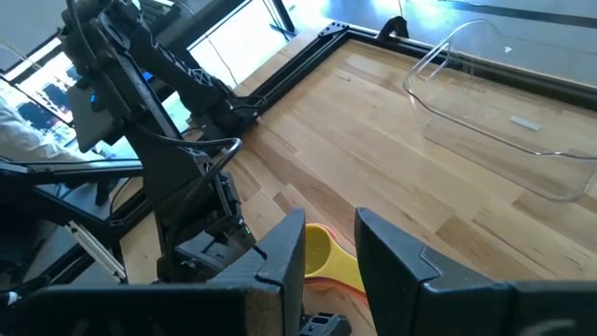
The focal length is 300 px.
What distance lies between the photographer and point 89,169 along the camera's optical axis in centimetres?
57.0

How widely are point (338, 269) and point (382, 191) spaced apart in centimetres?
16.0

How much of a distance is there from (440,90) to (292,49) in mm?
438

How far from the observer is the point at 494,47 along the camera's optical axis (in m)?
0.520

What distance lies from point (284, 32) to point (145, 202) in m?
2.549

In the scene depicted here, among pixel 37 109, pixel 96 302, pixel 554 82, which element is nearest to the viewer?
pixel 96 302

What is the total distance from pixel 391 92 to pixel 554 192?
31.5cm

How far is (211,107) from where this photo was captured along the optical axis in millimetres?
641

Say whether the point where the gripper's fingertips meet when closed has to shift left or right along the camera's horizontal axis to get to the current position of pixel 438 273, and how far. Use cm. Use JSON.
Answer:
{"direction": "right", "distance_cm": 1.7}

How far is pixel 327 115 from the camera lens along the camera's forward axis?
63.0 cm

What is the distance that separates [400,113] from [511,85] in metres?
0.176

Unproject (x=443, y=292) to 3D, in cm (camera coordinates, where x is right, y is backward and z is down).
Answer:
(2.5, -5.4, 2.2)

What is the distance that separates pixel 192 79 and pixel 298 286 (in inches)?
21.62

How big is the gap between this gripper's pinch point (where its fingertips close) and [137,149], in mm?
270

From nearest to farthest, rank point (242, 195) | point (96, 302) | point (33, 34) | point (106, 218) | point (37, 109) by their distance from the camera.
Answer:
point (96, 302) < point (242, 195) < point (106, 218) < point (33, 34) < point (37, 109)

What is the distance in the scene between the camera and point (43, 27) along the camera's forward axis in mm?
2360

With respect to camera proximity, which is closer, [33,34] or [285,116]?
[285,116]

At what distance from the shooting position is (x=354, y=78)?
2.176 feet

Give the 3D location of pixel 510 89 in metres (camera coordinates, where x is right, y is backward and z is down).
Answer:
(0.335, -0.485, -0.129)

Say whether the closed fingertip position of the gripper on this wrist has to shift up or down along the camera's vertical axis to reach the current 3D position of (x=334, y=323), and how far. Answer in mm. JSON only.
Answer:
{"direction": "down", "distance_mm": 119}

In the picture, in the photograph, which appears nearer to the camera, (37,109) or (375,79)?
(375,79)

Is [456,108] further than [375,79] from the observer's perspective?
No

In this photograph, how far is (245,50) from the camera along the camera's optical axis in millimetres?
2790

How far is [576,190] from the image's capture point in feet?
1.205

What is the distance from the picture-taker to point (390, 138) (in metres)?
0.530

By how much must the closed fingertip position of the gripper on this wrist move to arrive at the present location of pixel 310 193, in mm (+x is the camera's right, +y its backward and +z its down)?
(1, -424, 25)

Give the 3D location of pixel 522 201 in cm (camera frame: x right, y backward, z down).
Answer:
(28.2, -38.5, 4.1)
